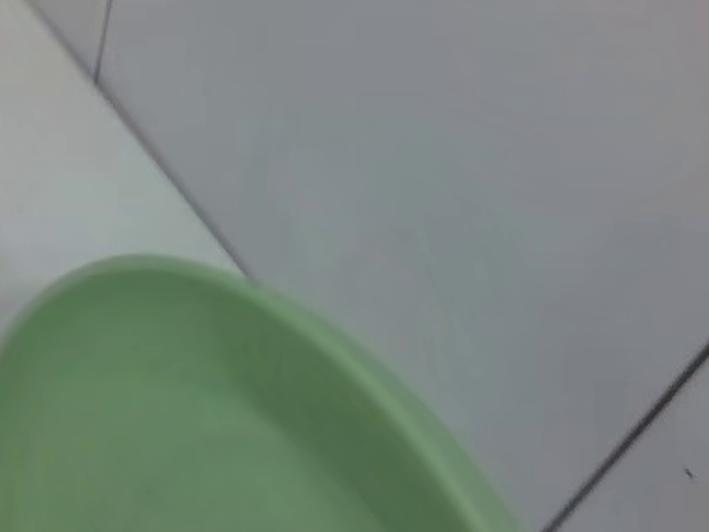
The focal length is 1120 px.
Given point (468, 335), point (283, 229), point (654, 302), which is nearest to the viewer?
point (654, 302)

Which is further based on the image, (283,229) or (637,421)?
(283,229)

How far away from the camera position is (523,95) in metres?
0.443

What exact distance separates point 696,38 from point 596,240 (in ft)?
0.285

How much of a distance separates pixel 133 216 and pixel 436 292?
20.7cm

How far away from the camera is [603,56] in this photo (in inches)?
16.18

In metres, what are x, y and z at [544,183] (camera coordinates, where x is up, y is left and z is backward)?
(0.032, -0.074, -0.447)

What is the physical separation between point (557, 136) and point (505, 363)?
0.108m

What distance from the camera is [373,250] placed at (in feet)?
1.769

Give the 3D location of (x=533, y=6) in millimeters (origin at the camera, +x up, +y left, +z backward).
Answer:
(96, -66, -428)

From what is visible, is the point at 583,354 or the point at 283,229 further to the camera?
the point at 283,229

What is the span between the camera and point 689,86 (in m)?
0.388

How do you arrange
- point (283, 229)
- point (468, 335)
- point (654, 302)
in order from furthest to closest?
point (283, 229) > point (468, 335) > point (654, 302)

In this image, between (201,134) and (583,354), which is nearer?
(583,354)

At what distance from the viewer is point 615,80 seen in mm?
410

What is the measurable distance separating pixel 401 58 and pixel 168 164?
220 millimetres

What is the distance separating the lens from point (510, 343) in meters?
0.485

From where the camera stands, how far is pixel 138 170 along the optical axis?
664 mm

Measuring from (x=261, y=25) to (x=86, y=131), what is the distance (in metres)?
0.166

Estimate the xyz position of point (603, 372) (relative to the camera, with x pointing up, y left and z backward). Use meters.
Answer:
(-0.042, -0.098, -0.450)

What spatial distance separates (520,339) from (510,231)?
0.047 m

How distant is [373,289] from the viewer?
1.795ft

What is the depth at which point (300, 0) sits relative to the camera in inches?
20.90
